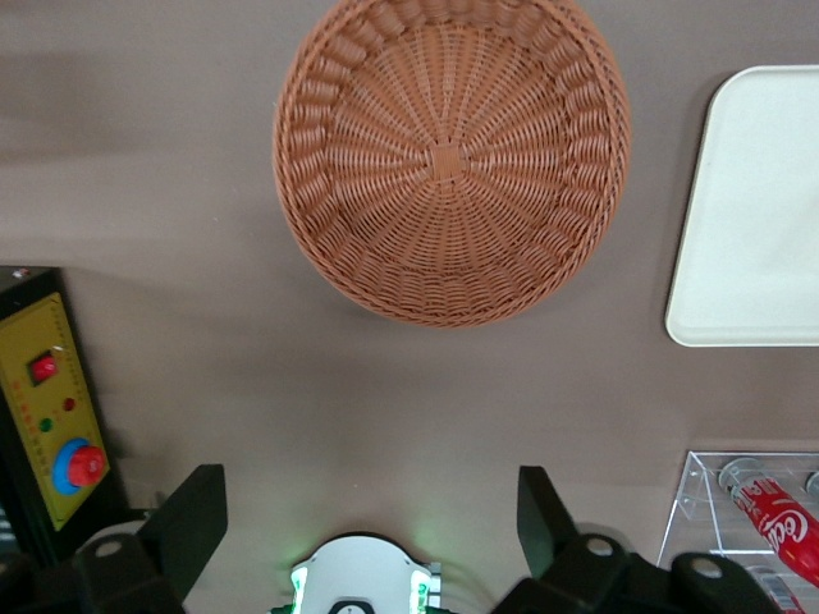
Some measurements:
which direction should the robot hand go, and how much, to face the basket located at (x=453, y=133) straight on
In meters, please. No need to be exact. 0.05 metres to the right, then 0.16 metres up.
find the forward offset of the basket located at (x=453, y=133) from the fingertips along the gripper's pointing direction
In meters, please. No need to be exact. 0.31 metres.
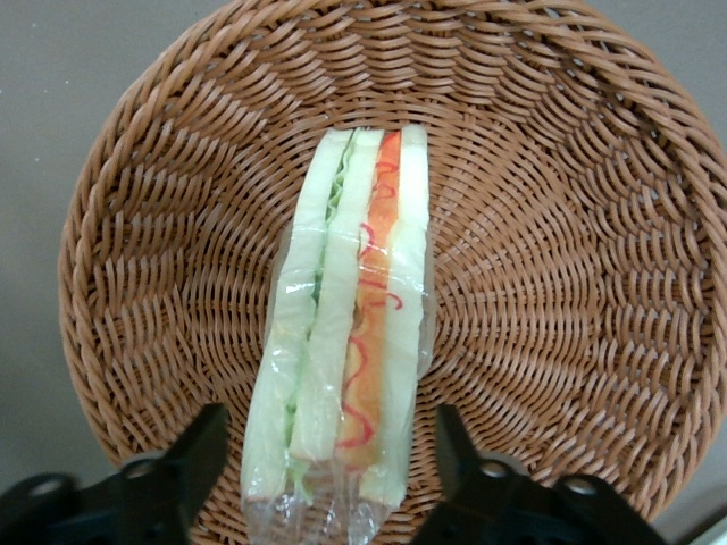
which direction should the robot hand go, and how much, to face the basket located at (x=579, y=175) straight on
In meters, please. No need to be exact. 0.11 metres to the right, then 0.09 metres up.
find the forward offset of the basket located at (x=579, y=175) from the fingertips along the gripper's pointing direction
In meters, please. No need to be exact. 0.06 metres.
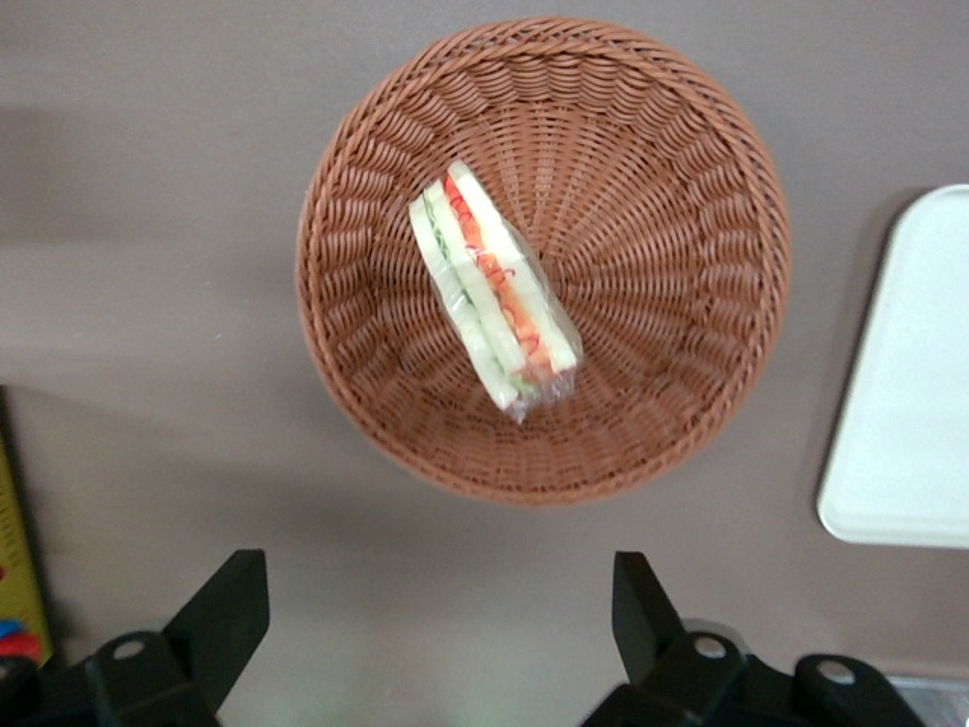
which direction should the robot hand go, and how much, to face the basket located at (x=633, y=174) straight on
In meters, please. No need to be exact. 0.10 metres to the right, then 0.14 metres up.
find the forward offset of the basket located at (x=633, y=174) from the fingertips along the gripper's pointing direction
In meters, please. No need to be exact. 0.22 metres.
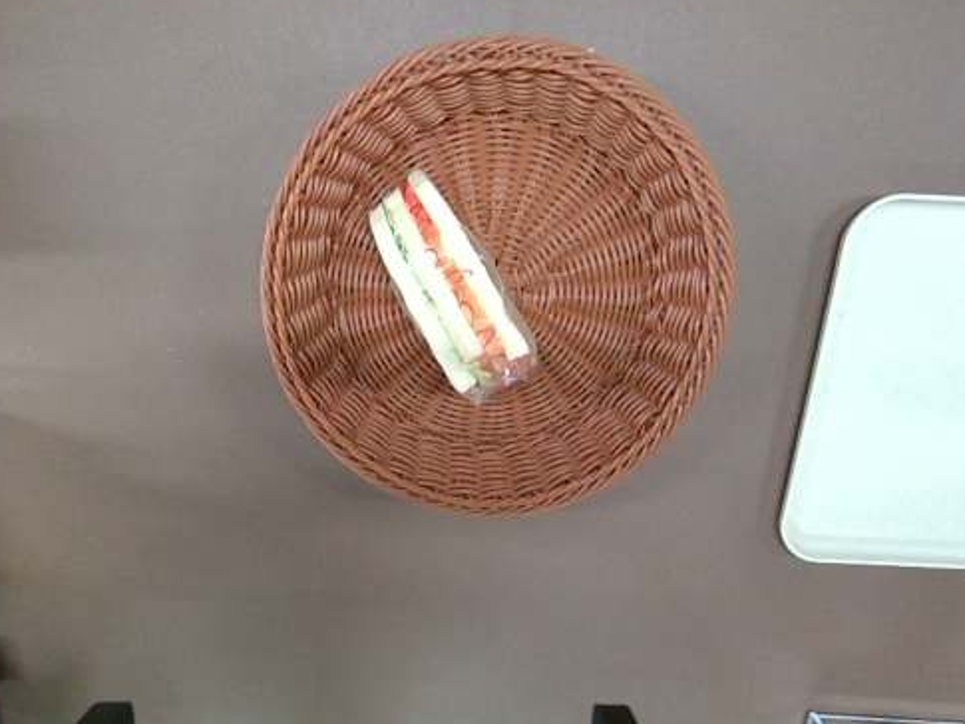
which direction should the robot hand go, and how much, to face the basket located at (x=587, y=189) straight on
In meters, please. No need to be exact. 0.12 metres to the right, then 0.17 metres up.
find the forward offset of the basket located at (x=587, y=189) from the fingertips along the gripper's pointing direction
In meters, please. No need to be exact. 0.36 metres.
